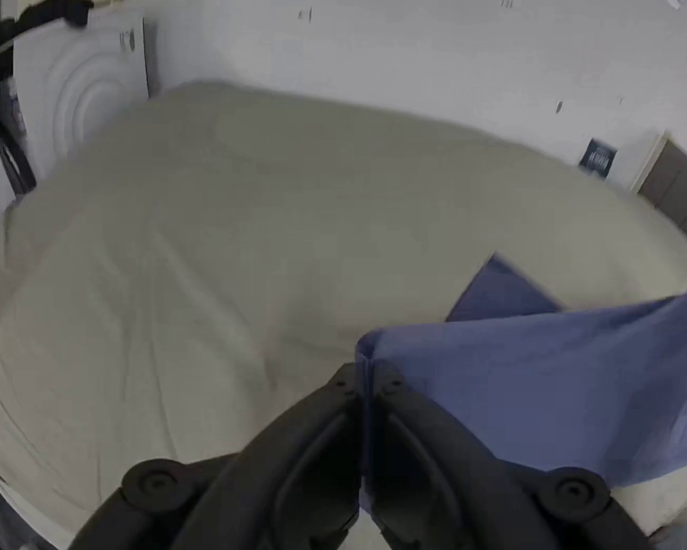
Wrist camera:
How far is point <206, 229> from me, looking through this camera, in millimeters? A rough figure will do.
That's 393 mm.
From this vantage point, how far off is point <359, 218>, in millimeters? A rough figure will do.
Roughly 444 mm.
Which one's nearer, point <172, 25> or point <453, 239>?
Point <453, 239>, I think.
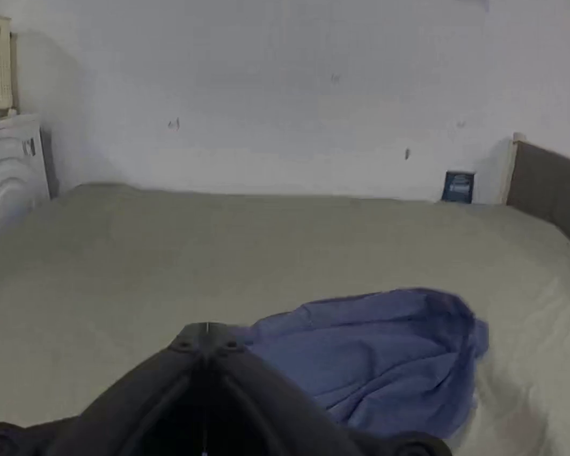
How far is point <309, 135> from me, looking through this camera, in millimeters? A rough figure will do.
That's 1167 mm.
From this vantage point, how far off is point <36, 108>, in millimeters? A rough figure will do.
Roughly 990 mm.
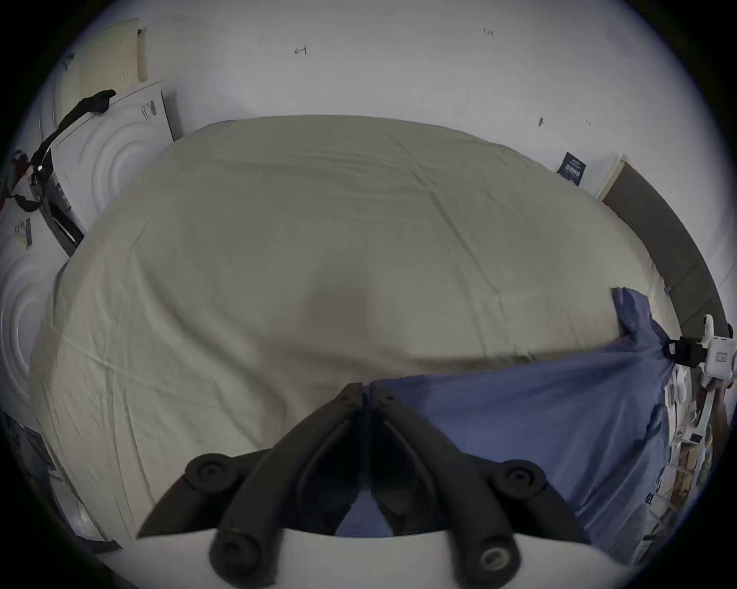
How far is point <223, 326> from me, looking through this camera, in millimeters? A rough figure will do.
That's 151 mm.
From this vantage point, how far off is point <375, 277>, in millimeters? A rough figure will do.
Roughly 186 mm.
